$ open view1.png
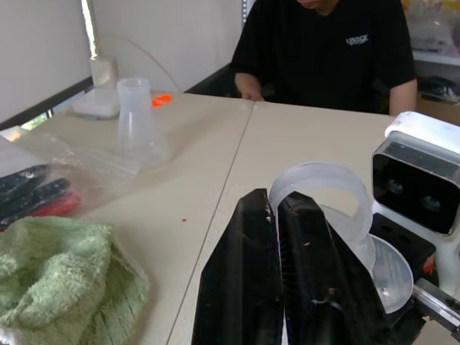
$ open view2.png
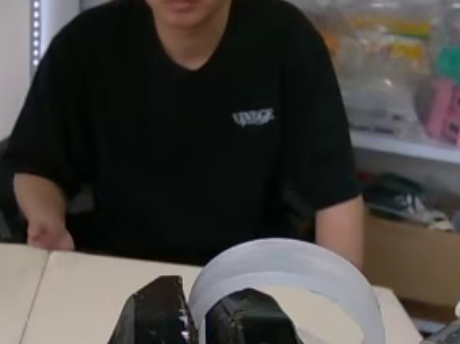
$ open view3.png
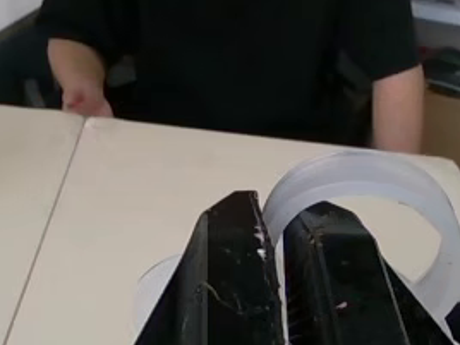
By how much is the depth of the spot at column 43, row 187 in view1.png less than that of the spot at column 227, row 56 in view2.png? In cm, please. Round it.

57

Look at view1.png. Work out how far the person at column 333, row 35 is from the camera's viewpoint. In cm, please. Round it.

97

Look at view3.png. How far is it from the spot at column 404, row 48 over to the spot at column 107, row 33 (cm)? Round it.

44

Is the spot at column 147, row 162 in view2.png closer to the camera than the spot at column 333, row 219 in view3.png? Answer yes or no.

no

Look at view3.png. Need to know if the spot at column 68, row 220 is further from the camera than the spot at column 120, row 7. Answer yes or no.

no

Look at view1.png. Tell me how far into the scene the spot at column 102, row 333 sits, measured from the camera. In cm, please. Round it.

28

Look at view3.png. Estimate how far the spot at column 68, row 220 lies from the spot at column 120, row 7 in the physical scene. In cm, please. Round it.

56

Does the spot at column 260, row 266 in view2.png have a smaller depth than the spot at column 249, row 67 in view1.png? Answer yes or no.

yes

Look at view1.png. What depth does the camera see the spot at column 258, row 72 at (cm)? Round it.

110

